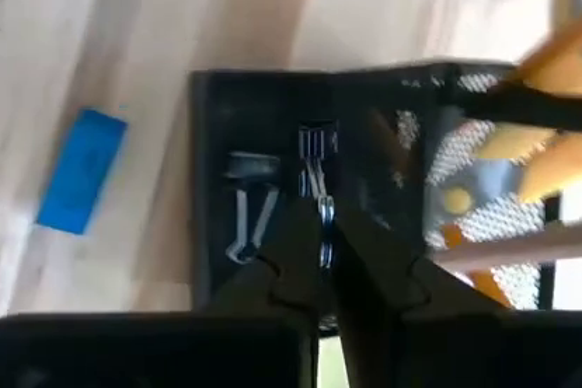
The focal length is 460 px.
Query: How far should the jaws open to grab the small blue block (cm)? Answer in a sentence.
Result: I'd put it at 1.8 cm.
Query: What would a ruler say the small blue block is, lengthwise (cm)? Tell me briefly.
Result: Probably 4.8 cm.
